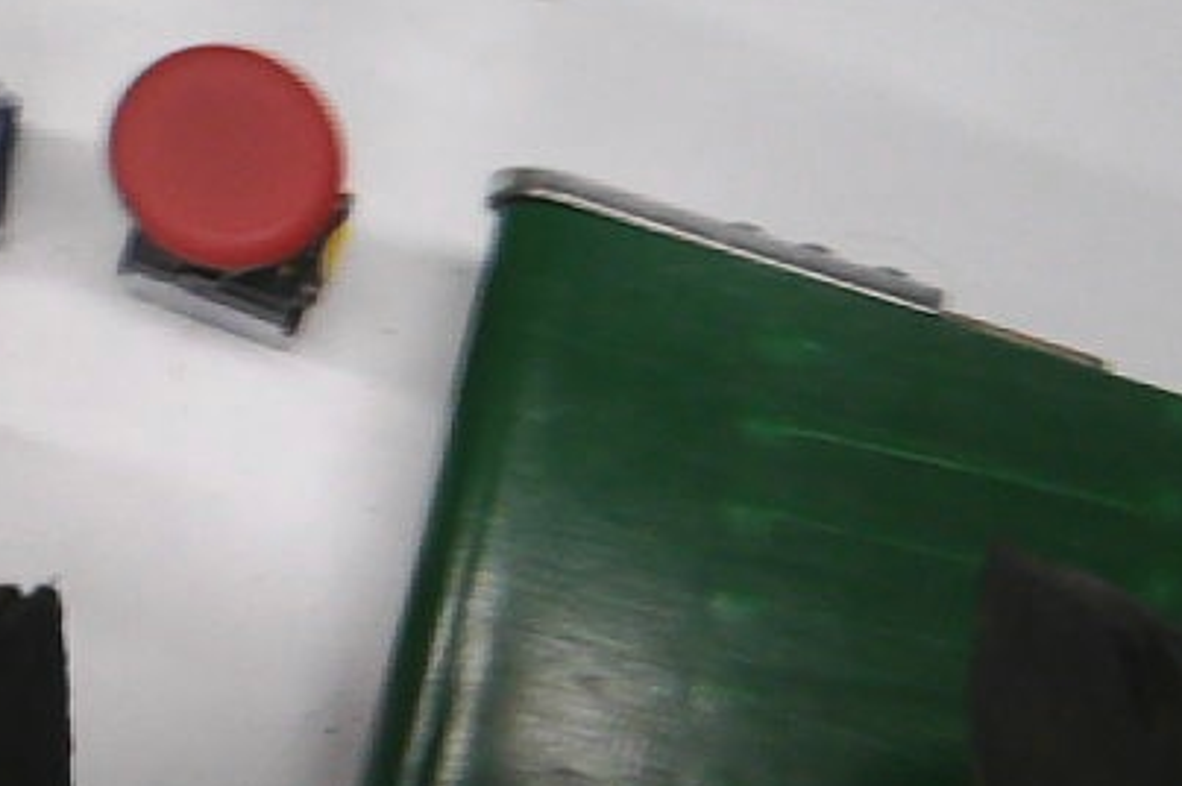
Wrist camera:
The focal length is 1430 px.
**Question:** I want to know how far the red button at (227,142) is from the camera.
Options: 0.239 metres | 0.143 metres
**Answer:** 0.239 metres

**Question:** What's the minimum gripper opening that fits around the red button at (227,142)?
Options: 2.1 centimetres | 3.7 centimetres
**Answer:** 3.7 centimetres

